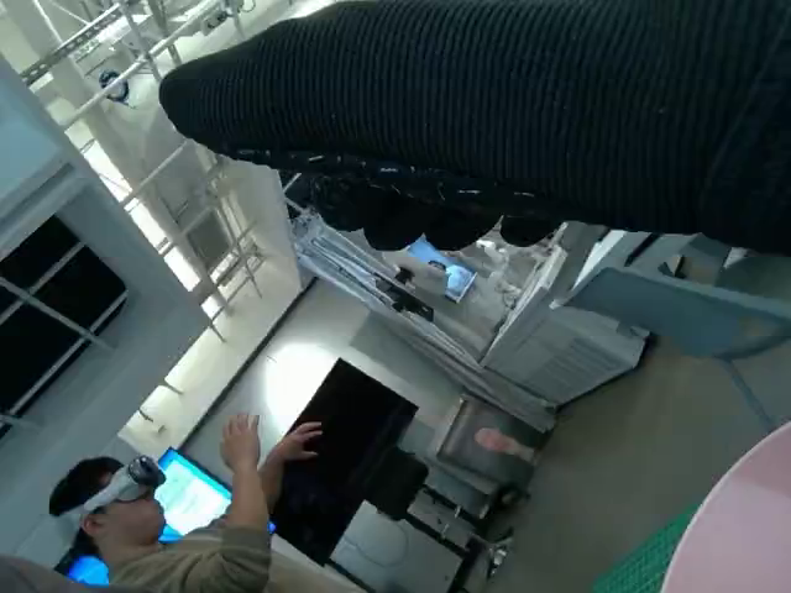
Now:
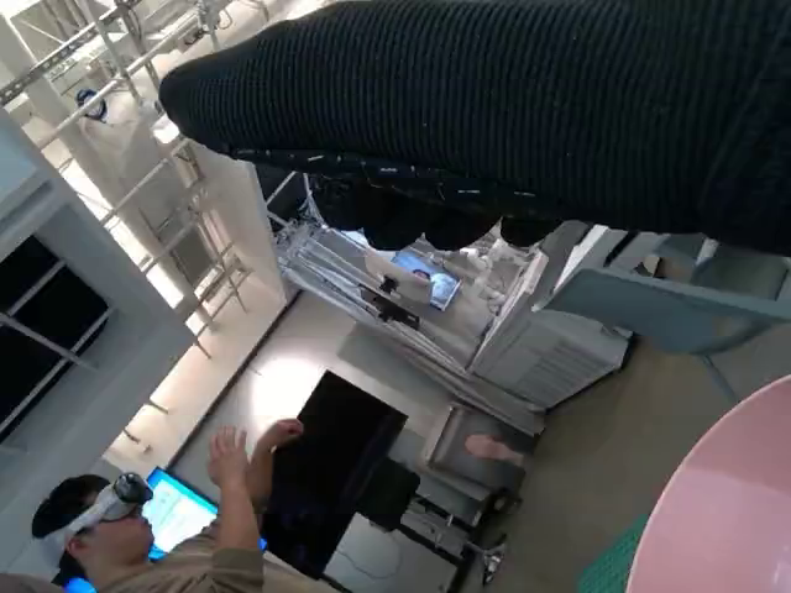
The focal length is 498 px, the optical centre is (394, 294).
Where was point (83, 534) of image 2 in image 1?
[98, 513]
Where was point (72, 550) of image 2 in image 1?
[87, 528]
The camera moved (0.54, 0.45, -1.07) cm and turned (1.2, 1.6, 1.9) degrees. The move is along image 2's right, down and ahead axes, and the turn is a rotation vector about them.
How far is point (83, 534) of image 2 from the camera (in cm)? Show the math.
Same point in image 1: (98, 513)
Lens distortion: small
With the camera's turn undone = (98, 513) rotated by (-1.2, -1.6, -1.9) degrees = (84, 540)
Disparity in y = 540 - 534 = 6 px, too small to triangulate
Depth ≈ 95.0 cm
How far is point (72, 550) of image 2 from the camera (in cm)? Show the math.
Same point in image 1: (87, 528)
Lens distortion: small
With the camera's turn undone = (87, 528) rotated by (-1.2, -1.6, -1.9) degrees = (72, 556)
Disparity in y = 556 - 550 = 6 px, too small to triangulate
Depth ≈ 94.3 cm
